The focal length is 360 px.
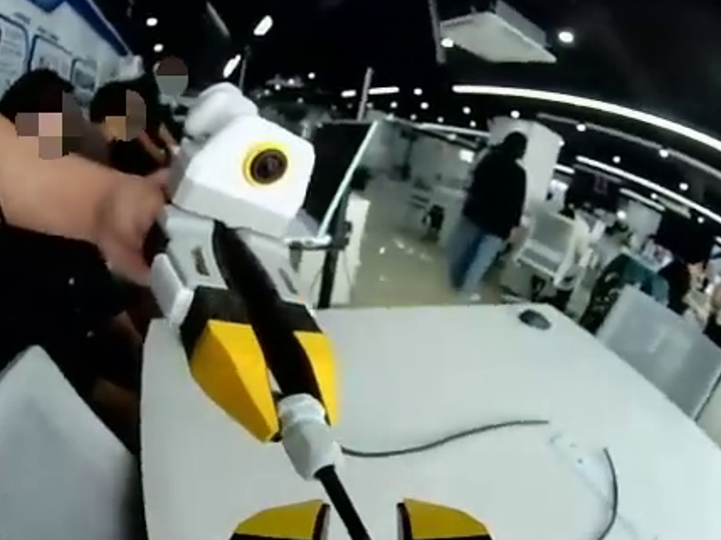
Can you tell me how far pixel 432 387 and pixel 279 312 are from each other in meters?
0.456

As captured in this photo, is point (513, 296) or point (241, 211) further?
point (513, 296)

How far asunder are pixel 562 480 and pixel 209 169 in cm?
56.1

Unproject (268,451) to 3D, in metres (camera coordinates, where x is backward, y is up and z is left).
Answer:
(-0.362, -0.207, 0.107)

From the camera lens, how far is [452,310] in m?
0.875

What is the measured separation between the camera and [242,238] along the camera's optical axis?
0.620 feet

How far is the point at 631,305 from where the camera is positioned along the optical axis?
900 mm

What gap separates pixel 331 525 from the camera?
28.8cm

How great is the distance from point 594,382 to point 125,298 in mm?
1209

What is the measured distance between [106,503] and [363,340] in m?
0.499

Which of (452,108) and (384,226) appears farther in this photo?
(452,108)

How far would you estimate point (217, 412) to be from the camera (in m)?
0.399

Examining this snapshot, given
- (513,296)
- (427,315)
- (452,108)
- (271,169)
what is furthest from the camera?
(452,108)

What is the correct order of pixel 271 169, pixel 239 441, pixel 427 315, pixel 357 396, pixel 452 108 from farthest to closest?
pixel 452 108 > pixel 427 315 > pixel 357 396 > pixel 239 441 > pixel 271 169

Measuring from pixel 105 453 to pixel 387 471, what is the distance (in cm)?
33.4

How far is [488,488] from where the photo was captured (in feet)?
1.204

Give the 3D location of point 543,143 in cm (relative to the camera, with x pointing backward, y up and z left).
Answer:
(-458.8, 198.1, -269.4)

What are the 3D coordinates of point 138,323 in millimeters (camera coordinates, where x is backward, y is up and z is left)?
(-791, -119, 577)

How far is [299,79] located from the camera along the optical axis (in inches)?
176.42

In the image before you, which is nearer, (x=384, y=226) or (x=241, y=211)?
(x=241, y=211)

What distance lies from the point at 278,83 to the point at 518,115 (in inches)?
139.13

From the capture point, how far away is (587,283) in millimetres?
3028

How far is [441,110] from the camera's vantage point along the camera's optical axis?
202.83 inches
